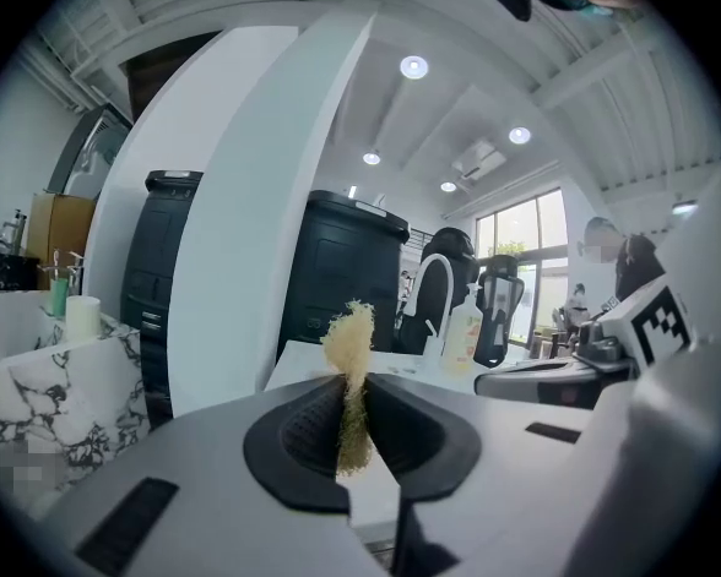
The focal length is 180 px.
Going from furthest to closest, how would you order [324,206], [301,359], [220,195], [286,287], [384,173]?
[384,173], [324,206], [286,287], [301,359], [220,195]

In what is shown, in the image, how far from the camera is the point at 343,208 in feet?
2.117

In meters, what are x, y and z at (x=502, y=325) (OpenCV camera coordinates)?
(1.088, 0.283, 1.210)

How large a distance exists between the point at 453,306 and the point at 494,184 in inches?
231.26

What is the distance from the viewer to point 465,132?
3.584m

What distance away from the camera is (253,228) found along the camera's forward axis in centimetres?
31.5

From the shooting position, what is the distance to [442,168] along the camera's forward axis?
16.571 ft

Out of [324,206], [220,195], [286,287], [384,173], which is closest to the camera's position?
[220,195]

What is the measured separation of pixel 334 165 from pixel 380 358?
613.4 cm

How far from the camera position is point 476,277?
1076 mm

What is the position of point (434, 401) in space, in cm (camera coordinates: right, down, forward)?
(3.2, 4.8, 6.8)

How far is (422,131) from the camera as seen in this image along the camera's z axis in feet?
13.221

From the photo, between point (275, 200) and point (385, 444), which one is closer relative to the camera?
point (385, 444)

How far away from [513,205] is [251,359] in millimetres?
7055

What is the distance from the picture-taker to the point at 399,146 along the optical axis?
4.709m

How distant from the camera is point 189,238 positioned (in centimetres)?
28.2

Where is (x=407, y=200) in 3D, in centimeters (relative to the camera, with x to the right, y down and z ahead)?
(160.1, -298.3, 579.3)

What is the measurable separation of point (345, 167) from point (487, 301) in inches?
225.63

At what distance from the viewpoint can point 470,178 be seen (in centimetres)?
498.4

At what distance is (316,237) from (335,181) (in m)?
5.596

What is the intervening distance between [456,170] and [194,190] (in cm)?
678.7

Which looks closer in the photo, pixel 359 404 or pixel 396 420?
pixel 396 420
